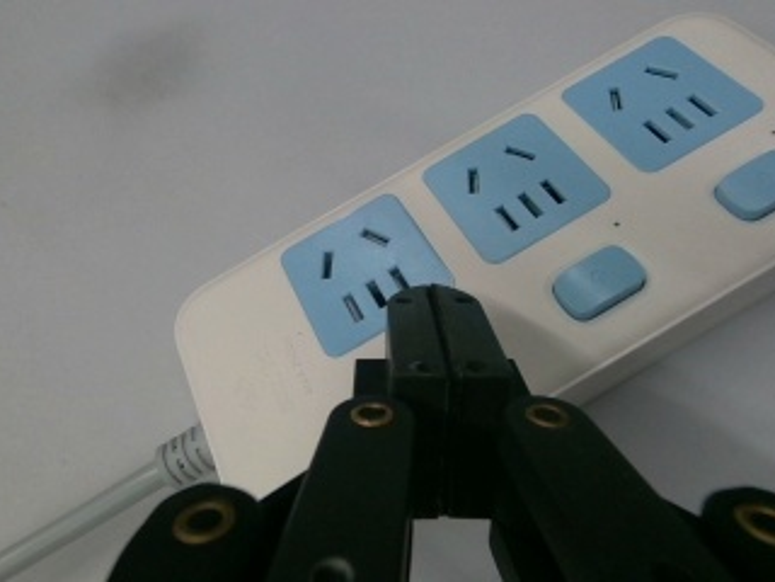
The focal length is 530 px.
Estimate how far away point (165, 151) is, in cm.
20.8
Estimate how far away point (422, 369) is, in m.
0.076
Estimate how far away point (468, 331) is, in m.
0.083
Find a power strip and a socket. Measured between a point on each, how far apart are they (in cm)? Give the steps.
Power strip: pixel (662, 187), depth ≈ 11.8 cm
Socket: pixel (512, 185), depth ≈ 12.7 cm
Gap across the image ≈ 3.2 cm
Depth gap = 12.7 - 11.8 = 0.9 cm
Straight-line distance = √(gap across the image² + depth gap²) = √(3.2² + 0.9²) = 3.3 cm
